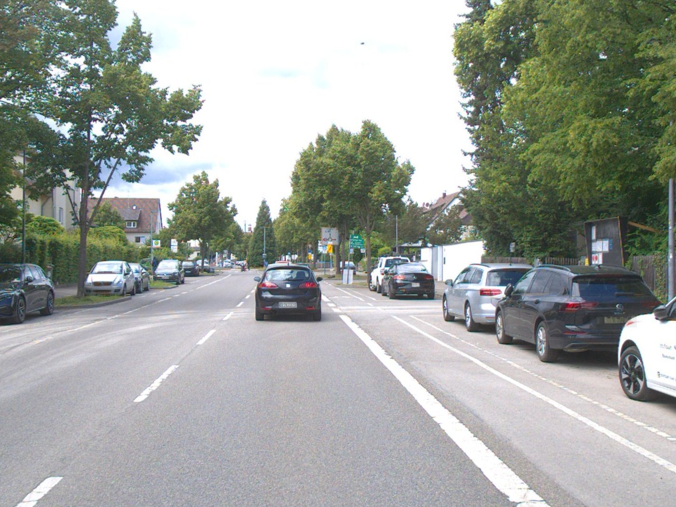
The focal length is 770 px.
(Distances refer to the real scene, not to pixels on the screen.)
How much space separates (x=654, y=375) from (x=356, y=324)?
35.2 feet

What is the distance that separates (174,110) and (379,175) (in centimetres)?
2030

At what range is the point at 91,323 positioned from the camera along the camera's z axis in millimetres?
19428

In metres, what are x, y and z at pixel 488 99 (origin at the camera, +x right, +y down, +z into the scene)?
(7.41, -7.22, 38.47)

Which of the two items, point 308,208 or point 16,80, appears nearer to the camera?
point 16,80

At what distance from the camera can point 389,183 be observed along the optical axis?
45388 mm

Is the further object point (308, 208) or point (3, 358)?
point (308, 208)

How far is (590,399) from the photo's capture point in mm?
8961

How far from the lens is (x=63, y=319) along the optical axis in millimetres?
21071

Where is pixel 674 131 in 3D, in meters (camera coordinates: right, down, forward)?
(6.65, -2.30, 15.50)

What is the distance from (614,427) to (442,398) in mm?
2059

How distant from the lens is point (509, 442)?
6735 mm

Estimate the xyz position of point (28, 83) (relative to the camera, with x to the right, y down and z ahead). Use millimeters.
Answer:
(-11132, -5836, 27571)

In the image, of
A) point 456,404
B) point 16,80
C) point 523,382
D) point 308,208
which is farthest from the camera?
point 308,208

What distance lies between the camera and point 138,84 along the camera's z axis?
27809 mm

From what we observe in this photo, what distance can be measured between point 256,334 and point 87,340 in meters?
3.42

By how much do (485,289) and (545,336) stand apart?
14.2 ft

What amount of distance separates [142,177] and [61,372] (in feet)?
70.3

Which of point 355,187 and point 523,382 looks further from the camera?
point 355,187

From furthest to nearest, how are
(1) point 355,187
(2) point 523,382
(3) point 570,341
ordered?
(1) point 355,187 > (3) point 570,341 > (2) point 523,382

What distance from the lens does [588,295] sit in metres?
11.5

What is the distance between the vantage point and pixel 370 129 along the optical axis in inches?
1798

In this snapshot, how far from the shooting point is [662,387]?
849 cm
